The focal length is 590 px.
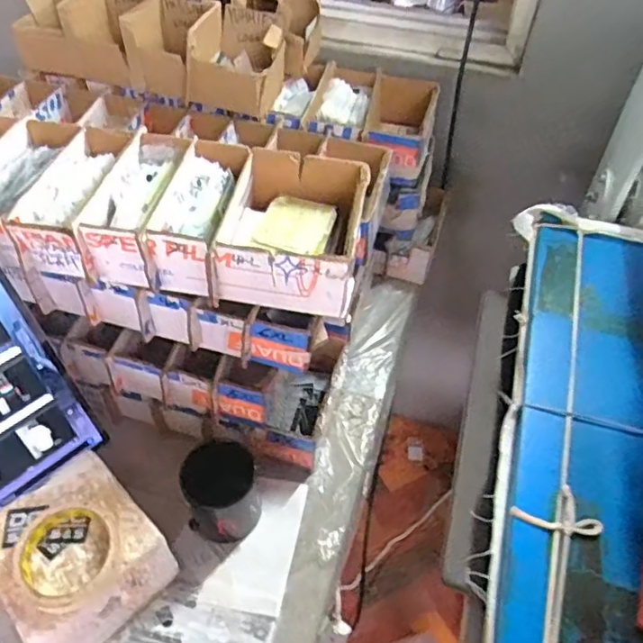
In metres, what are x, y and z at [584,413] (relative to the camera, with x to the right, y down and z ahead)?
(0.247, 0.087, 0.551)

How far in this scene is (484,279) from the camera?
121.3 cm

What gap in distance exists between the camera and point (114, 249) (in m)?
0.55

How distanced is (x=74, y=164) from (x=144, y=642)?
1.657 feet

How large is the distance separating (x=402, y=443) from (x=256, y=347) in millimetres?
1038

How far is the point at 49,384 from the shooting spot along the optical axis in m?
0.59

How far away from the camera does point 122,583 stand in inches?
22.11

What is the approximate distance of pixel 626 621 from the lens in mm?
433

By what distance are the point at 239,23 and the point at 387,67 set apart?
0.23 metres

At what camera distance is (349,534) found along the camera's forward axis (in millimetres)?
690

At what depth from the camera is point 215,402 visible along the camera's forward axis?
660mm

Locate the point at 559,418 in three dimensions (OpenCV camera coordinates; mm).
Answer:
(223, 91, 548)

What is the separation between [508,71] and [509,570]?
0.71 metres

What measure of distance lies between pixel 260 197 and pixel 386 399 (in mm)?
329

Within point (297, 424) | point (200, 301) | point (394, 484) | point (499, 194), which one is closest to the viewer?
point (200, 301)

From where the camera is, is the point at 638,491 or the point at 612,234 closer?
the point at 638,491

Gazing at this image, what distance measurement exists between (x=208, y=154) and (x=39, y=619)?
1.552ft

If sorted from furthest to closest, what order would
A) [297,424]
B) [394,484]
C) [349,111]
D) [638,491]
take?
[394,484]
[349,111]
[297,424]
[638,491]

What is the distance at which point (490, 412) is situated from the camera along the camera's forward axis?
0.63 metres

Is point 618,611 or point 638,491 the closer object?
point 618,611

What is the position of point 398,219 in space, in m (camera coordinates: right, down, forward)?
(0.112, -0.149, 0.854)

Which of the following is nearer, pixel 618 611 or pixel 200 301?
pixel 618 611

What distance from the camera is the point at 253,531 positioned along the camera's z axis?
679mm
